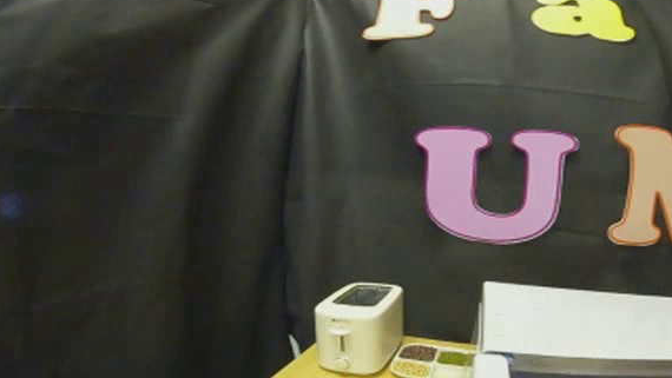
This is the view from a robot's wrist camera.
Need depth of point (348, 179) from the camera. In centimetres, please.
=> It's about 86.7 cm away.
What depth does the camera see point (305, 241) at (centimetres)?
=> I'd estimate 88.8 cm.
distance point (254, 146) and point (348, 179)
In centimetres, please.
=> Close to 23.7 cm.
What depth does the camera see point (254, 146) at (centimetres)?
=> The depth is 86.2 cm.
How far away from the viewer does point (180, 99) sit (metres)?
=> About 0.686 m.
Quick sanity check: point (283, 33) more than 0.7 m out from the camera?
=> yes
